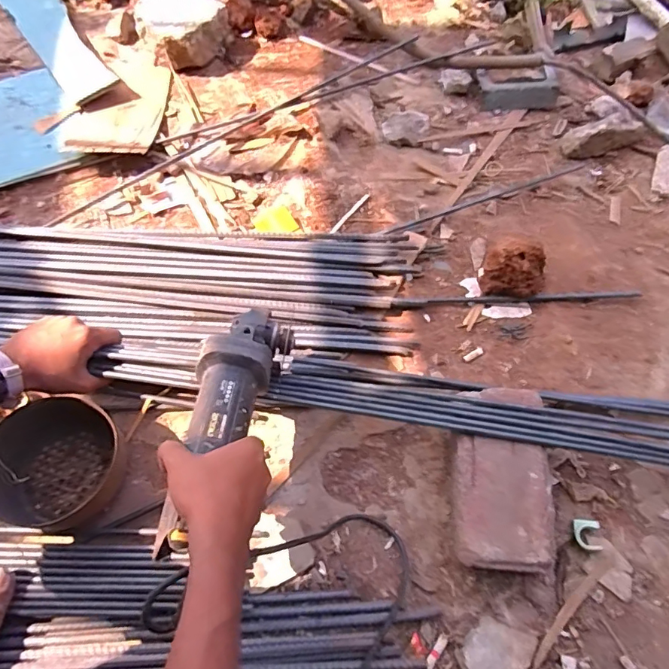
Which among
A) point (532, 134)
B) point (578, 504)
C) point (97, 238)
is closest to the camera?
point (578, 504)

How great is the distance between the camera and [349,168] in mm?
771

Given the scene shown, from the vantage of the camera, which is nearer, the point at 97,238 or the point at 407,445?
the point at 407,445

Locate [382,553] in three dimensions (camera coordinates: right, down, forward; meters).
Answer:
(0.054, 0.248, 0.530)

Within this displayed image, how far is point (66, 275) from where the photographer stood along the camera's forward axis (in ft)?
2.167

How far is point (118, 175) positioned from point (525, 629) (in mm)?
833

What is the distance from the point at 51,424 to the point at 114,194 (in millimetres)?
376

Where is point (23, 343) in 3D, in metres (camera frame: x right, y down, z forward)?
(-0.334, 0.011, 0.517)

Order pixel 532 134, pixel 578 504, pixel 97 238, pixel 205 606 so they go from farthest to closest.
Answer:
1. pixel 532 134
2. pixel 97 238
3. pixel 578 504
4. pixel 205 606

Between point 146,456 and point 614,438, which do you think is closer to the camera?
point 614,438

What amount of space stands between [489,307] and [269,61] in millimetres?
600

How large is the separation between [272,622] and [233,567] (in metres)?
0.214

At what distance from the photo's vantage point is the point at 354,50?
895 mm

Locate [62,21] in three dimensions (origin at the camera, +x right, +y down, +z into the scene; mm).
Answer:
(-491, -563, 902)

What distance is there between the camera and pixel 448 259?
0.699 meters

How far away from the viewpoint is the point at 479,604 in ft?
1.664

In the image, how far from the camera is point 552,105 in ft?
2.641

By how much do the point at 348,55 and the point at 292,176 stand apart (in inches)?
11.12

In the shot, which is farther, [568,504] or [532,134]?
[532,134]

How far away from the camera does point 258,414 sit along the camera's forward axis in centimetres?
59.6

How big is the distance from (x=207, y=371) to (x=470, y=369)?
1.115 ft

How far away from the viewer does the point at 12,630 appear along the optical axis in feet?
1.563

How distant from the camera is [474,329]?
64.8 centimetres
